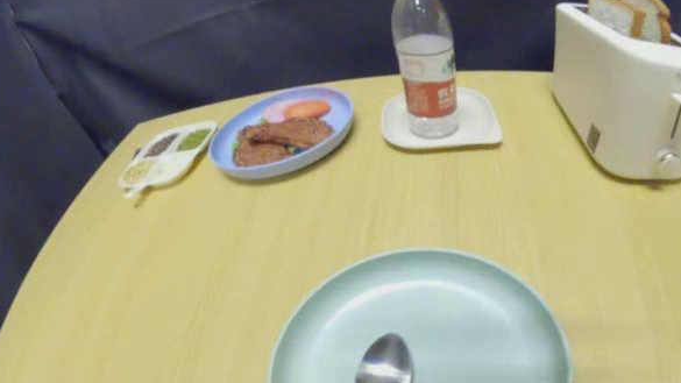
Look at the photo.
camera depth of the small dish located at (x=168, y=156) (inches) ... 21.4
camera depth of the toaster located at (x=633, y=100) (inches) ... 9.9
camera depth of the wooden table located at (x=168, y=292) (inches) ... 13.7
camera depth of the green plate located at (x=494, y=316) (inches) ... 9.6
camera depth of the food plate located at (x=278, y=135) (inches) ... 18.7
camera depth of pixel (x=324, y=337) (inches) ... 10.4
